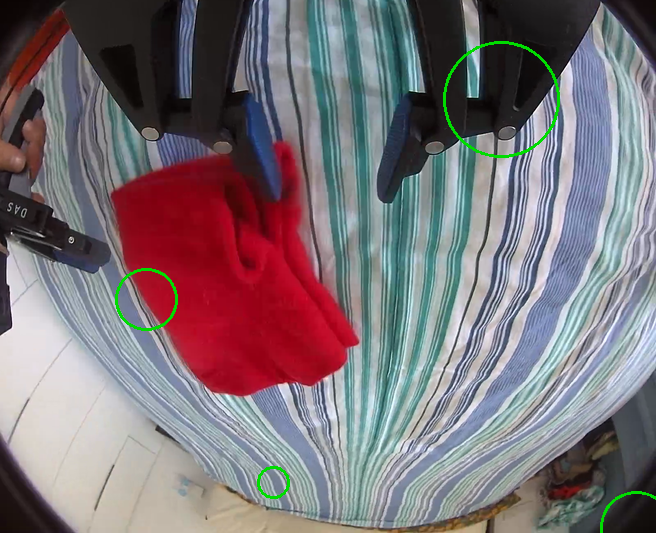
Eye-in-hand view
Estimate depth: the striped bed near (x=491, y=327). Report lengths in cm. I'd say 18.9 centimeters.
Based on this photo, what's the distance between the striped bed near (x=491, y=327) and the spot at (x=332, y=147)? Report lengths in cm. 19.7 centimeters
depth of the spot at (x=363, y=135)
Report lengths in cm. Approximately 13.8 centimeters.
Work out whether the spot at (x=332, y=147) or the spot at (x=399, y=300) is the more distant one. That would be the spot at (x=399, y=300).
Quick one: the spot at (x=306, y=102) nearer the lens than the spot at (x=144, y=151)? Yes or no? Yes
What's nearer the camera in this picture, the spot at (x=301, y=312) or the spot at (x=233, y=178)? Pretty sure it's the spot at (x=233, y=178).
